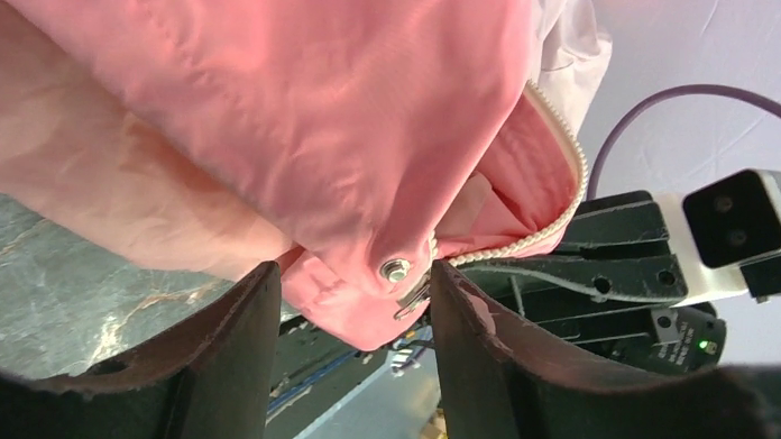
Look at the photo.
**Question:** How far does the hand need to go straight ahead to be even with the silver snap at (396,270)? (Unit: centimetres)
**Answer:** 1.0 cm.

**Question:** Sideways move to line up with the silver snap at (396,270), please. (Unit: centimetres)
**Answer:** Right 1.5 cm.

